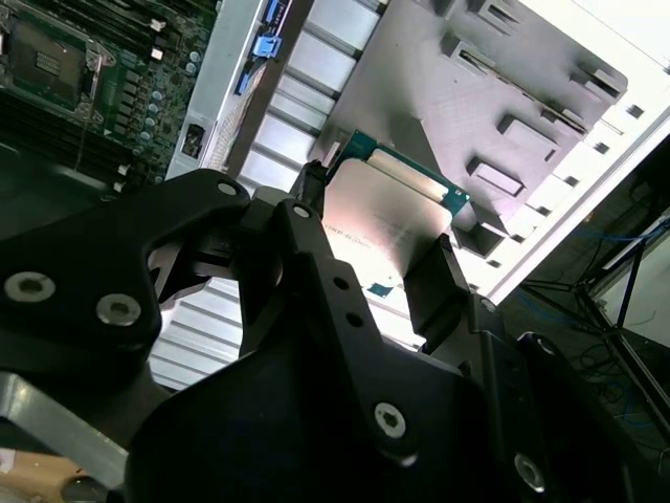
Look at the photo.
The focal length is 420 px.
* **point [231, 74] depth estimate:** 20.7 cm.
* **point [604, 381]-point [84, 312] closer to camera:** Point [84, 312].
* **point [95, 188] range from camera:** 40.2 cm.
* **nearest pick (point [641, 414], point [544, 221]):** Point [544, 221].
* **point [402, 332] camera range:** 54.3 cm.
